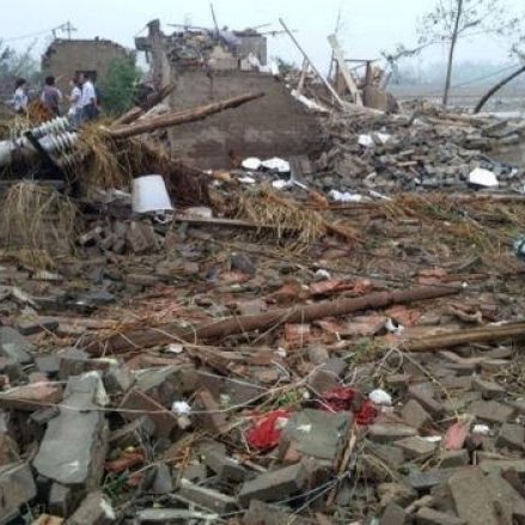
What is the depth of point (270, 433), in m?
4.215
